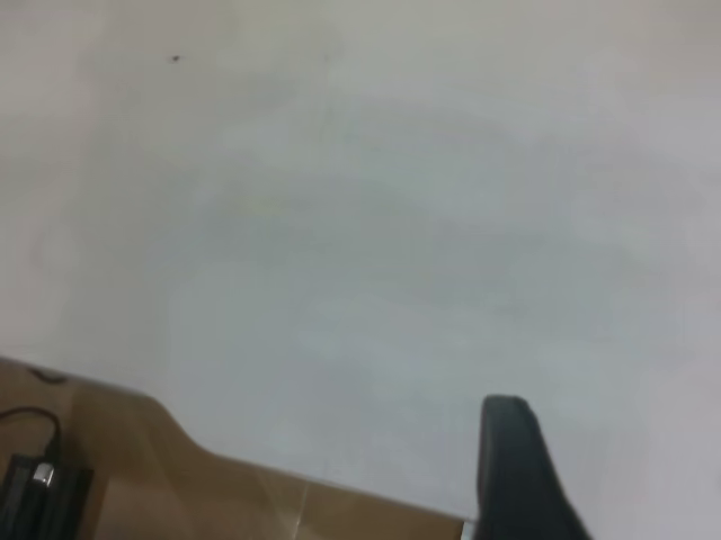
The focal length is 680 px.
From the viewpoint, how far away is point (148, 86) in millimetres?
514

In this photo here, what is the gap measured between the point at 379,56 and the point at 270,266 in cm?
18.6

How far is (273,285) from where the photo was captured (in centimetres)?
45.2

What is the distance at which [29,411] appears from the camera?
128.7 cm

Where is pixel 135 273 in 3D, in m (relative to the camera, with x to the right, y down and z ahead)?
(-0.146, -0.001, 0.458)

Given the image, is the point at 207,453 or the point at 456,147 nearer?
the point at 207,453

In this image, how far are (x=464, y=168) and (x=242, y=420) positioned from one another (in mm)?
228

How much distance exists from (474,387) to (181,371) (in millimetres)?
183

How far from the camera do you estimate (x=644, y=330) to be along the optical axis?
1.421ft

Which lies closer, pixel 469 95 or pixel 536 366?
pixel 536 366

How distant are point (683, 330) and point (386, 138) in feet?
0.76

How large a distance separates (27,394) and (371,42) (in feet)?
3.52

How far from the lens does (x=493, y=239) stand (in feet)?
1.51

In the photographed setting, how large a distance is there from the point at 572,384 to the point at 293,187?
226 millimetres

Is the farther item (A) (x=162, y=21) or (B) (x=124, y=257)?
(A) (x=162, y=21)

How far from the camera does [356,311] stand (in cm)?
44.4

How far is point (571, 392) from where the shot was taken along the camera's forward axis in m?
0.42

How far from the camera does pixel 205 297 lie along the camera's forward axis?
451 millimetres

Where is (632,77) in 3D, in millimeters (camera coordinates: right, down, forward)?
(203, -145, 504)

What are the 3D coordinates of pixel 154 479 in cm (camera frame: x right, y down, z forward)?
(-35.3, 36.2, 122.3)

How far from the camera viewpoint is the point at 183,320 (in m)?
0.45
